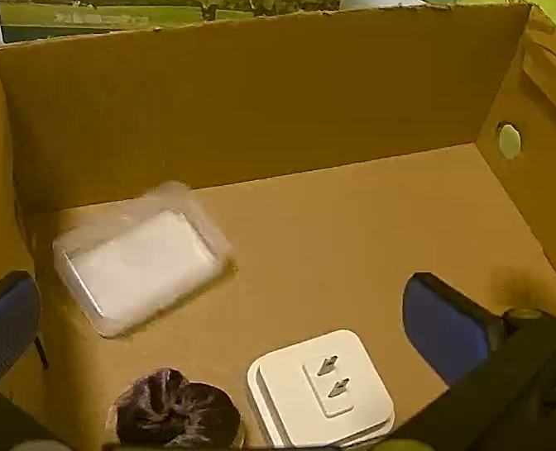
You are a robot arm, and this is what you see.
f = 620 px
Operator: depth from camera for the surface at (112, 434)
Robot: It's about 29.2cm away.
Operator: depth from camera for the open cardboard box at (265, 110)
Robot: It's about 35.3cm away.
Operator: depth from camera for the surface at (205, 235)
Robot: It's about 36.9cm away.
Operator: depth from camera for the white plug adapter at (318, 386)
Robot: It's about 30.0cm away.
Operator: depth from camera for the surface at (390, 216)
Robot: It's about 40.3cm away.
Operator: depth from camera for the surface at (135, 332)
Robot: It's about 32.9cm away.
